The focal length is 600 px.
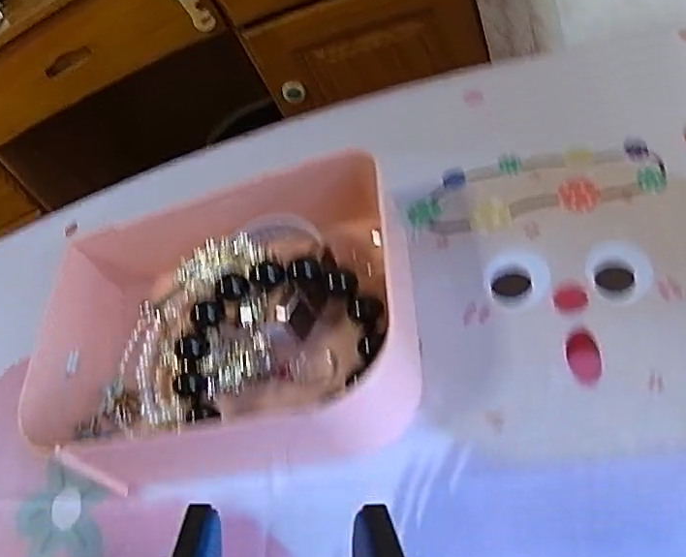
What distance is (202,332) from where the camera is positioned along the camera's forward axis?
0.802 feet

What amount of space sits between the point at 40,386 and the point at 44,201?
2.954 ft

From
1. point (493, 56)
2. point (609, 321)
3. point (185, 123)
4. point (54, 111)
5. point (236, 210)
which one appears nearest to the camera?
point (609, 321)

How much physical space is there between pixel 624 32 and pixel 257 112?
1017mm

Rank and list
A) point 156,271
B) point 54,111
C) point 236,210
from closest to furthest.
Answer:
point 236,210 < point 156,271 < point 54,111

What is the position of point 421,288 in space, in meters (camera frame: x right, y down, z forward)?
(0.035, 0.004, 0.262)

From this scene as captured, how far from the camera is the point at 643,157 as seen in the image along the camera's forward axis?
26.4cm

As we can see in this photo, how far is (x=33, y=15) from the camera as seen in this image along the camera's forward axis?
719 millimetres

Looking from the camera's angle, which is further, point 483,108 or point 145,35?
point 145,35

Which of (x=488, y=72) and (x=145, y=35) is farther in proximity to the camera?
(x=145, y=35)

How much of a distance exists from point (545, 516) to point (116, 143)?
1.29 meters

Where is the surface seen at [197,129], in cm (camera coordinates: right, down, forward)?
(-34.0, -36.4, 136.3)

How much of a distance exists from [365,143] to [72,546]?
268 mm

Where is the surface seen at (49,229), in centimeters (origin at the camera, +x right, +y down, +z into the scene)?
(-22.6, -4.5, 42.3)

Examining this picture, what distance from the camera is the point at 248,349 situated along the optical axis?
244 millimetres

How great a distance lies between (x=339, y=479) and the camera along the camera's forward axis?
21.9 cm

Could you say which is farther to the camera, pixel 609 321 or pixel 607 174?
pixel 607 174

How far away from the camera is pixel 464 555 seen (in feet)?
0.61

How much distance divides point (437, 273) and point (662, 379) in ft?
0.36

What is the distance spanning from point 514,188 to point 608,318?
8.5 cm

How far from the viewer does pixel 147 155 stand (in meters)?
1.38

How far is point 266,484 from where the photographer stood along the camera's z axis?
8.96 inches

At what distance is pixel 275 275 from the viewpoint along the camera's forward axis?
241 millimetres
